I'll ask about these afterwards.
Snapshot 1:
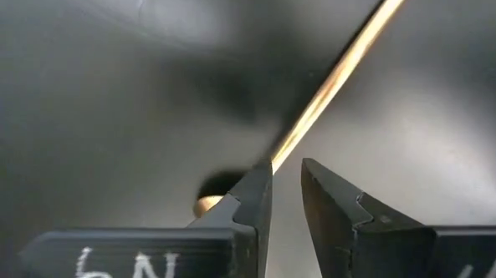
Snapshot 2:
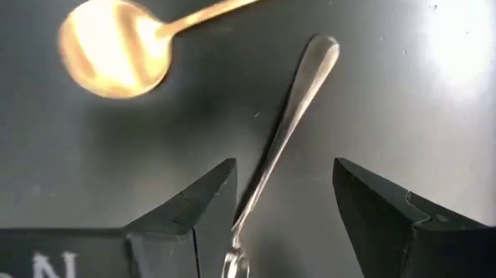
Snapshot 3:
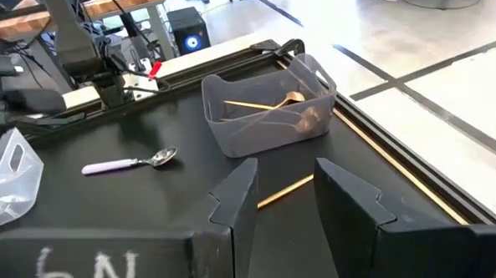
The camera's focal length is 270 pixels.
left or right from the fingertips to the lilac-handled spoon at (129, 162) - Left.
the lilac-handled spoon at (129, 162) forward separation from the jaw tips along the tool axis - 295 mm.
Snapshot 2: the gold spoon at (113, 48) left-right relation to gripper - Left.
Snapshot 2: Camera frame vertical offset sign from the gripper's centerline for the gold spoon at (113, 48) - Up.
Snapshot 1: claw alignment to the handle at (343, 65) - Right 23 mm, up 38 mm.
